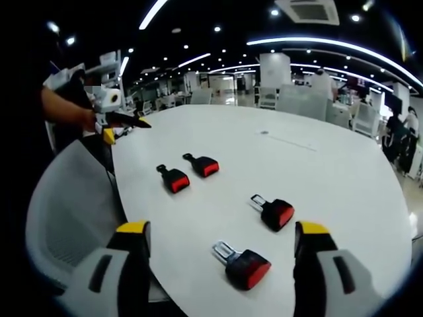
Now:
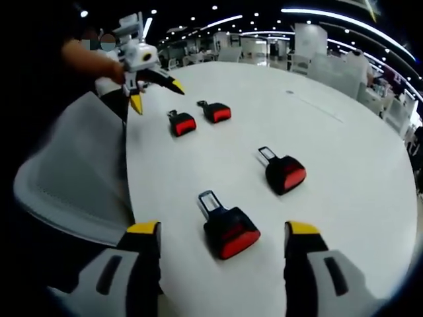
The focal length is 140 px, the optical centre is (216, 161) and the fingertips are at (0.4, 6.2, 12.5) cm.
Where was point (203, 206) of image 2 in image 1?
[219, 255]
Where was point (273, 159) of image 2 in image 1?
[265, 204]
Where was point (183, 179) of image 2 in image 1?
[192, 234]
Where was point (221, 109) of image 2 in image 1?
[210, 164]
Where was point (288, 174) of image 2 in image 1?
[281, 214]
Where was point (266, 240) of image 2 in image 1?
[275, 269]
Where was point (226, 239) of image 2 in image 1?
[248, 273]
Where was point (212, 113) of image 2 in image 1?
[202, 169]
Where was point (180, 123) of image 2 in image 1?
[175, 181]
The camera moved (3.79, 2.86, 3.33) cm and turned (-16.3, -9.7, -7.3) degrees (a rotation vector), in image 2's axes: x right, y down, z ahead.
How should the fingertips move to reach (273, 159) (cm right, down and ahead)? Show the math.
In image 1: (265, 204)
Lens distortion: too large to triangulate
Estimated depth ≈ 19.8 cm
Right of the camera ≈ 8.5 cm
Down from the camera ≈ -0.3 cm
From the fingertips = (right, down, depth) - fingertips = (8.5, -0.3, 19.8) - (0.4, 6.2, 12.5) = (8.1, -6.5, 7.3) cm
Between the fingers? no
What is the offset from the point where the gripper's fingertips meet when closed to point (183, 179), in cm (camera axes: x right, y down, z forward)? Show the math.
In image 1: (192, 234)
Lens distortion: too large to triangulate
Estimated depth ≈ 21.4 cm
Right of the camera ≈ -5.2 cm
Down from the camera ≈ 2.8 cm
From the fingertips = (right, down, depth) - fingertips = (-5.2, 2.8, 21.4) - (0.4, 6.2, 12.5) = (-5.6, -3.4, 8.9) cm
Between the fingers? no
